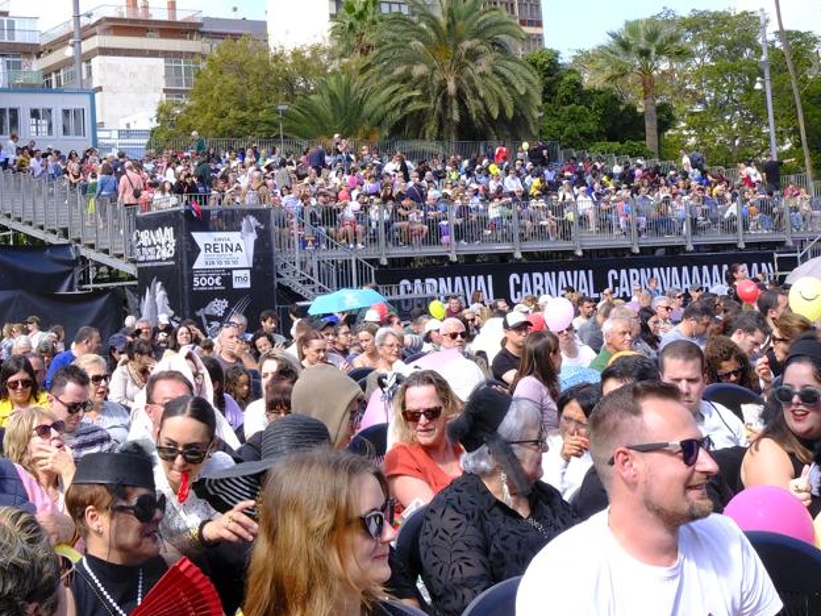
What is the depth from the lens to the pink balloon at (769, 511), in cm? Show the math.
Edge pixels: (724, 508), (813, 526)
Real size parallel to the image plane ≈ 32.0 cm
Apparent size = √((813 − 724)² + (526 − 508)²) = 91 px
Focal length ≈ 1410 px
Distance from the camera = focal length × real size / apparent size = 1410 × 32.0 / 91 = 495.8 cm
